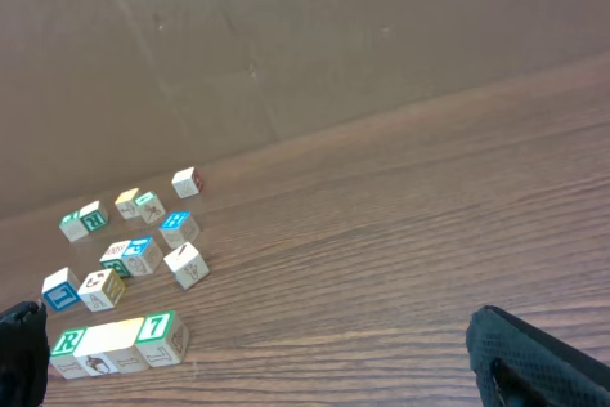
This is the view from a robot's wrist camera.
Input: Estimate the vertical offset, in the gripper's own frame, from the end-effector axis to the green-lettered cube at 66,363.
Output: 225mm down
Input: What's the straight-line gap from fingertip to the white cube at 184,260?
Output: 329mm
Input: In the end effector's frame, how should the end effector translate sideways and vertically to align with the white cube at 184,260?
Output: 86mm to the left and 176mm down
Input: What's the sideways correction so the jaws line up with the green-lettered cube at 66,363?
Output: 176mm to the left
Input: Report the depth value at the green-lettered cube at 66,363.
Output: 355mm
